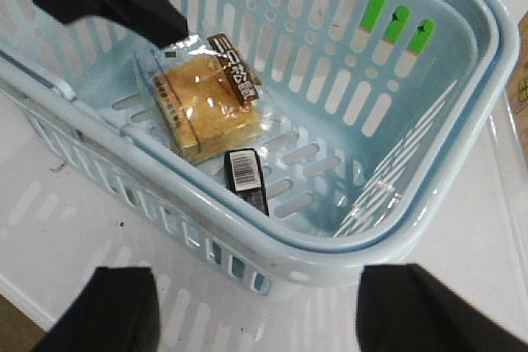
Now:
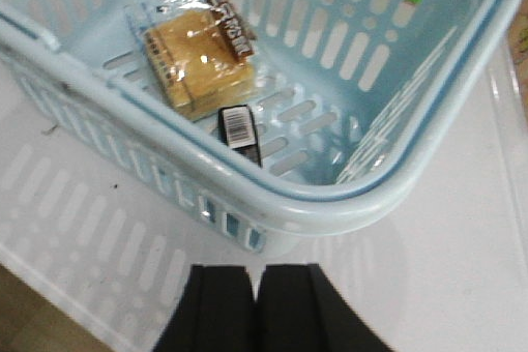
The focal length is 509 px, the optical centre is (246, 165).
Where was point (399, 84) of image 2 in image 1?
[401, 131]
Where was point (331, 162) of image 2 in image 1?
[336, 204]
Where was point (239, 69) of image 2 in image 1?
[245, 113]
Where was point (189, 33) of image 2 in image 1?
[197, 78]
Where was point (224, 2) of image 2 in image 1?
[230, 49]
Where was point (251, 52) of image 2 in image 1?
[256, 96]
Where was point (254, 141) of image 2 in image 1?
[260, 184]
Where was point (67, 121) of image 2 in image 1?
[77, 160]
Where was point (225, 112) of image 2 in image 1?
[231, 155]
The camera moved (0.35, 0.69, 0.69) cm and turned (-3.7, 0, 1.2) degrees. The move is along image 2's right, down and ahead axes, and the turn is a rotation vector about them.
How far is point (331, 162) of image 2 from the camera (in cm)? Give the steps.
In image 1: (336, 204)
Lens distortion: small
Corrected for the turn = (336, 204) rotated by (3.7, 0, -1.2) degrees = (336, 169)
Disparity in y = 169 - 162 = 7 px, too small to triangulate
Depth ≈ 42.8 cm
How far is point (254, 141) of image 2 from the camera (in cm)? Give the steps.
In image 1: (260, 184)
Lens distortion: small
Corrected for the turn = (260, 184) rotated by (3.7, 0, -1.2) degrees = (260, 151)
Disparity in y = 151 - 141 = 10 px
Pixels from centre = 151 - 165 = -14 px
Depth = (focal length × move down - pixels from centre × move ahead) / disparity = (509 × 0.69 - (-14) × 0.69) / 10 = (351.21 - (-9.66)) / 10 = 360.87 / 10 = 36.1 cm
